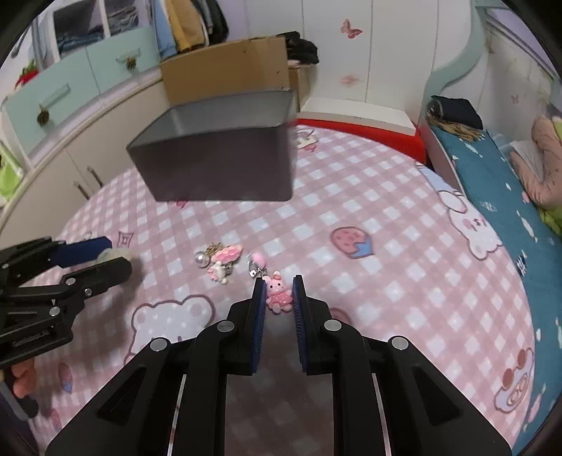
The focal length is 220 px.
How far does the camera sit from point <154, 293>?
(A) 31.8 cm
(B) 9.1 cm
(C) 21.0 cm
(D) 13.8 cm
D
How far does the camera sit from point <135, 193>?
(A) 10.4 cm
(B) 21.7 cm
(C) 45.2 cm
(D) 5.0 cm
B
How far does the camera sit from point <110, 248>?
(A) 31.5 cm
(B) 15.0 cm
B
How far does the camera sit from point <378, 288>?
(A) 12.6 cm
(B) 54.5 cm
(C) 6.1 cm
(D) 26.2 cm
A
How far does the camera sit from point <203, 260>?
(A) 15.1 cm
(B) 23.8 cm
A
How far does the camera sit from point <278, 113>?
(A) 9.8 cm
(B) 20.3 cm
B
